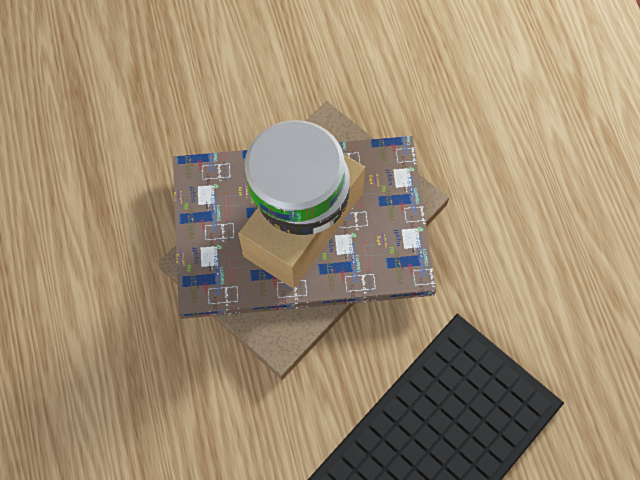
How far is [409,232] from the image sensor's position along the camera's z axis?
870 millimetres

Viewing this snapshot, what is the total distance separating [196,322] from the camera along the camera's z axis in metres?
0.874

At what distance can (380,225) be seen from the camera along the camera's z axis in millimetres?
873

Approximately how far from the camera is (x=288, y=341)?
846 millimetres

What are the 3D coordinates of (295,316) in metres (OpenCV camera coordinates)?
(-0.024, 0.074, 0.855)

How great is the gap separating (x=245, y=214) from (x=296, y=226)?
113mm

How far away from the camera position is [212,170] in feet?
2.940

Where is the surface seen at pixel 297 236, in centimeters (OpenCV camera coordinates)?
(-2.0, -0.3, 80.2)

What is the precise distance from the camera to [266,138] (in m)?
0.760

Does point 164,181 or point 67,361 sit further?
point 164,181

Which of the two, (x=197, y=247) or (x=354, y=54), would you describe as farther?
(x=354, y=54)

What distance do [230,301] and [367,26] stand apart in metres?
0.365

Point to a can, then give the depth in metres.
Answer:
[294,170], 0.749 metres

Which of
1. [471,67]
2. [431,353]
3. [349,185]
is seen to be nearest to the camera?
[349,185]

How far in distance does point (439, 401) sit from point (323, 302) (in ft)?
0.468

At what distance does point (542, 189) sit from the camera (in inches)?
36.46

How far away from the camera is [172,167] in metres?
0.937

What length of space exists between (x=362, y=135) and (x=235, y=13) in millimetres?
220
